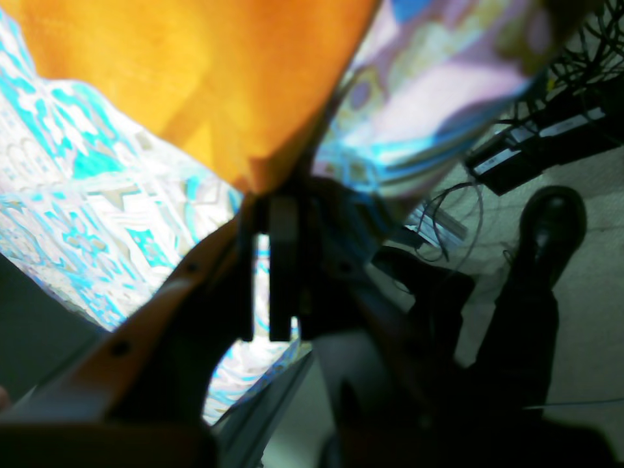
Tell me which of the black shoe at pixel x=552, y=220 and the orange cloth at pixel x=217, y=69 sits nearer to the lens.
orange cloth
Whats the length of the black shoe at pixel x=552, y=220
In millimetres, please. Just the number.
202
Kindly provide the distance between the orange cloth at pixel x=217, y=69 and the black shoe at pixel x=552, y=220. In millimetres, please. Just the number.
856
